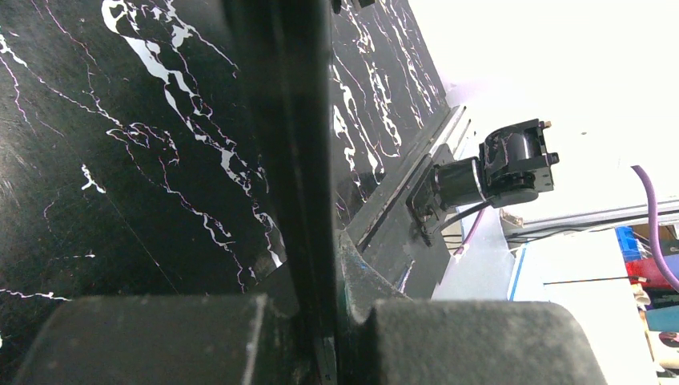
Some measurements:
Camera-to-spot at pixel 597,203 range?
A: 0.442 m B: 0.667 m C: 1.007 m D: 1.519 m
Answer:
B
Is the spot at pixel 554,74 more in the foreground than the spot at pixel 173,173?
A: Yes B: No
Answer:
B
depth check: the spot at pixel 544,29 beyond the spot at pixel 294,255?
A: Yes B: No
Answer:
A
